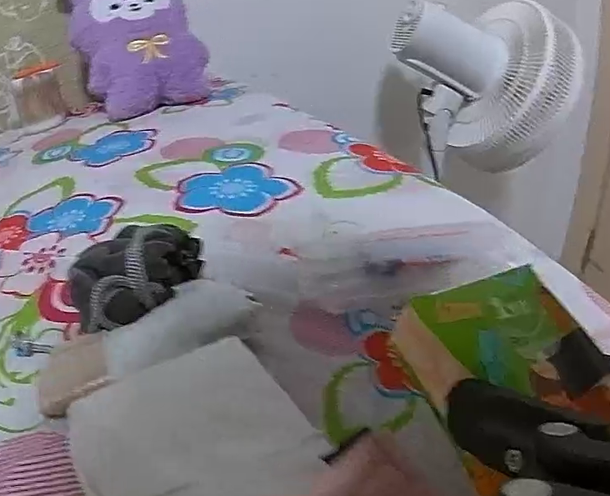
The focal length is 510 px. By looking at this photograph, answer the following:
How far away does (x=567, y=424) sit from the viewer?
8.8cm

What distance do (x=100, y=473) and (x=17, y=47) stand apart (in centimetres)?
61.7

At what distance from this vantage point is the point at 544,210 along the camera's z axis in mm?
1182

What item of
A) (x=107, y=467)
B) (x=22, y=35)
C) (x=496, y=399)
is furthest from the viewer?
(x=22, y=35)

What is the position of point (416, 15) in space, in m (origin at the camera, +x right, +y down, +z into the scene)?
(0.159, -0.330, 0.654)

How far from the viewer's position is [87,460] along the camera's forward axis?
0.138 meters

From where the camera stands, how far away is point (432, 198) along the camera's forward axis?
322 millimetres

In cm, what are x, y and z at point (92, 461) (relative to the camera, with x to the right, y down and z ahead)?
(-6.5, 6.3, 13.7)

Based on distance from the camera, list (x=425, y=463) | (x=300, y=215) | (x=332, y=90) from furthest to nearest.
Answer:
(x=332, y=90), (x=300, y=215), (x=425, y=463)

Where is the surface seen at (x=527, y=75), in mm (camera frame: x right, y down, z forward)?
(300, -249, 627)

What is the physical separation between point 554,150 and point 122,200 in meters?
1.055

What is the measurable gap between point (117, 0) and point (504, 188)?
87.2cm

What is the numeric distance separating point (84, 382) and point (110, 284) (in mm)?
45

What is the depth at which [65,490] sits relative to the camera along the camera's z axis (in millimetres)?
148

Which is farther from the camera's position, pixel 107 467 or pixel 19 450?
pixel 19 450

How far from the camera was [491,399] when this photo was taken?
113 millimetres

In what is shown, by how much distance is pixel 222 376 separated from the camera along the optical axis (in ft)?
0.557

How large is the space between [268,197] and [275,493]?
0.221 m

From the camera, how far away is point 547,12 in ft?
2.073

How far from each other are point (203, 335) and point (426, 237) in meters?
0.109

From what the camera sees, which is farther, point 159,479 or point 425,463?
point 425,463

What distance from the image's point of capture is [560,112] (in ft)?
2.027
